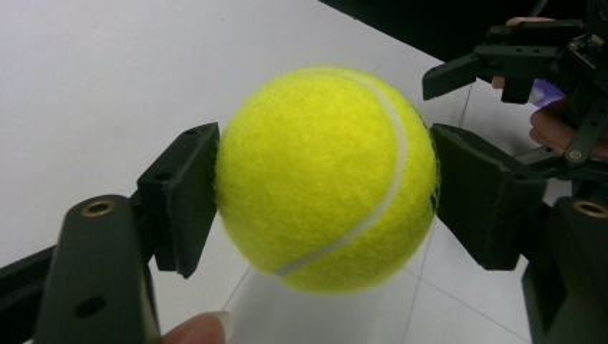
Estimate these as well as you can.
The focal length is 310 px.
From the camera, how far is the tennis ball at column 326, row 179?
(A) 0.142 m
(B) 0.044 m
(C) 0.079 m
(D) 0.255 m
C
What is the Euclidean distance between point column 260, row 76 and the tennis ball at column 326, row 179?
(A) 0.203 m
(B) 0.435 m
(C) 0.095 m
A
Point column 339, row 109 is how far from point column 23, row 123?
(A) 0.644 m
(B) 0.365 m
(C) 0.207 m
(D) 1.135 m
C
